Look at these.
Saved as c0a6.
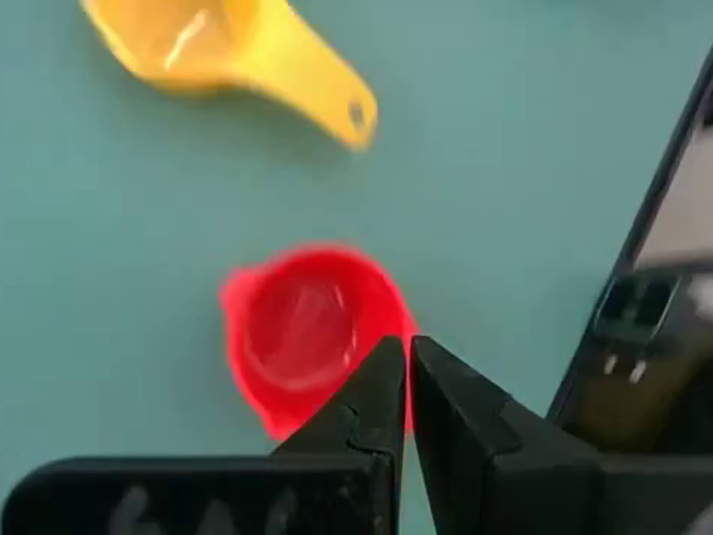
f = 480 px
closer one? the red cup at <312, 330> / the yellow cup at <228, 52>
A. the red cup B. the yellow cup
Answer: B.
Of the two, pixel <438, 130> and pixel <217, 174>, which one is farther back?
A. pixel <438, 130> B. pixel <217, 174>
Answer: A.
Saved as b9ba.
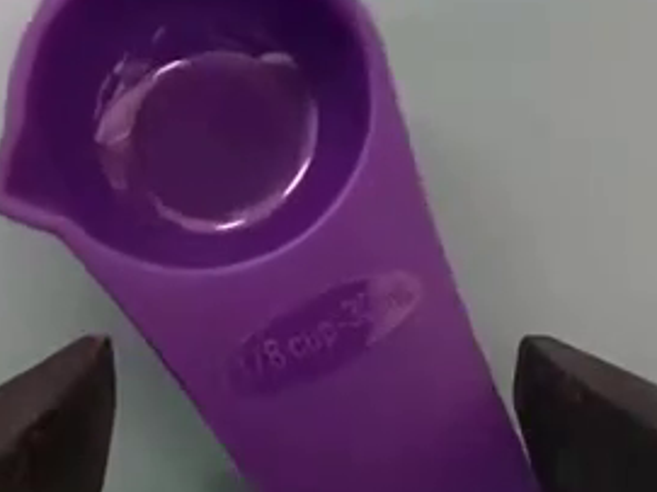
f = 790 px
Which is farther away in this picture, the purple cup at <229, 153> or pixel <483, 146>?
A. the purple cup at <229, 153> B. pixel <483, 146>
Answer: B.
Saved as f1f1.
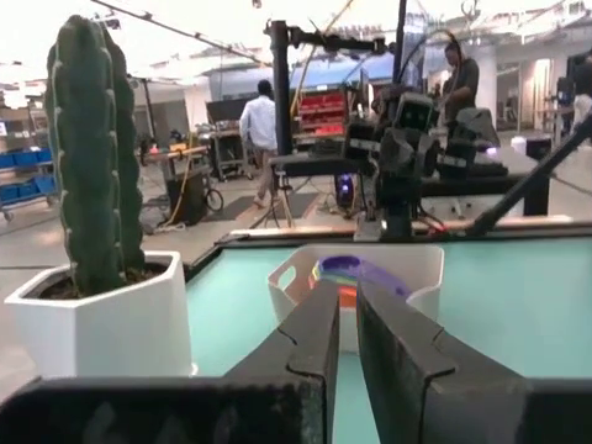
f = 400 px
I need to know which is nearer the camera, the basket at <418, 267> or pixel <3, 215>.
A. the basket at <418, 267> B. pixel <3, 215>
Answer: A.
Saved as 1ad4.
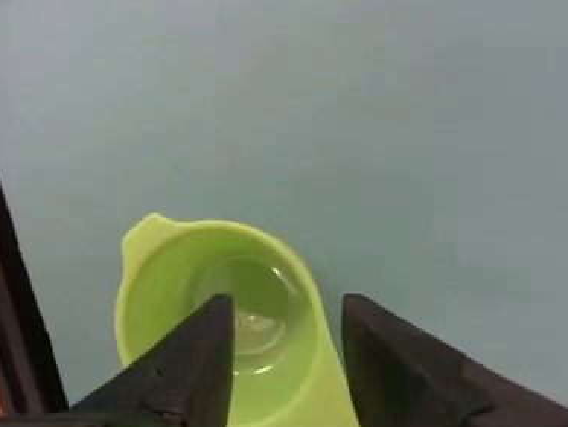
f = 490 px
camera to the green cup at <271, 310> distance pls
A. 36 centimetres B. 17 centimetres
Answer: B.
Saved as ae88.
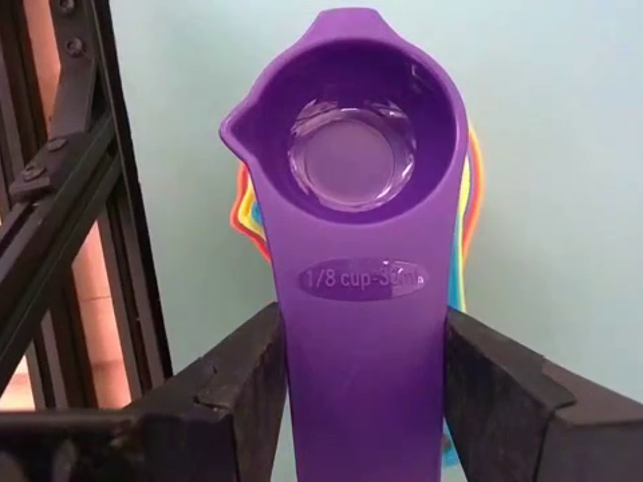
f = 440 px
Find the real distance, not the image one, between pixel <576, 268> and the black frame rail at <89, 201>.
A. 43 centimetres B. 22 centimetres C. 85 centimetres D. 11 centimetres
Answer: B.
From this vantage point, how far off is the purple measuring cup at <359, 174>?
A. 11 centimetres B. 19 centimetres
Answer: A.
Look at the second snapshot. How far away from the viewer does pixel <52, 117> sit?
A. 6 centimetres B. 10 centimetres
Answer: B.
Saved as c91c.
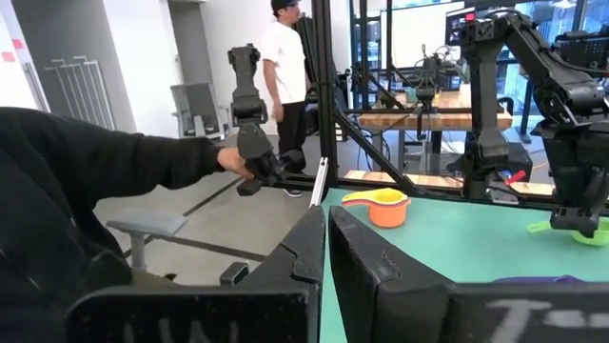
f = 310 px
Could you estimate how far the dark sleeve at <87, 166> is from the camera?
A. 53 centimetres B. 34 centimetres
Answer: A.
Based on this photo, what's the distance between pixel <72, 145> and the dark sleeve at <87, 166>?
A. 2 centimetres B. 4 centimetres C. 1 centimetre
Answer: B.
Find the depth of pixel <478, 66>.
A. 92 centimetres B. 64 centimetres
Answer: B.
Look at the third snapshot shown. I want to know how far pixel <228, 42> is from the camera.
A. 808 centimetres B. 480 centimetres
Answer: B.
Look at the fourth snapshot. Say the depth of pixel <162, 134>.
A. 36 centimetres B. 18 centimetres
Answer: B.
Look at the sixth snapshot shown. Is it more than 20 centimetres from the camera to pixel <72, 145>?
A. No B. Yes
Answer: B.
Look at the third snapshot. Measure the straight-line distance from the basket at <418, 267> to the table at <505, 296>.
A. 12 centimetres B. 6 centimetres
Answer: A.
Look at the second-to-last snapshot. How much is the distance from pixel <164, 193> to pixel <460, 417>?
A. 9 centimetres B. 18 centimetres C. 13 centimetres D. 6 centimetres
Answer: B.
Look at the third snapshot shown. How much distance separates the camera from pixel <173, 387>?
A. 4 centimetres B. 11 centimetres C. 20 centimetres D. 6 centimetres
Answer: A.
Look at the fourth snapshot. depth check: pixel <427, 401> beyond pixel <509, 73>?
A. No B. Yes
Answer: A.
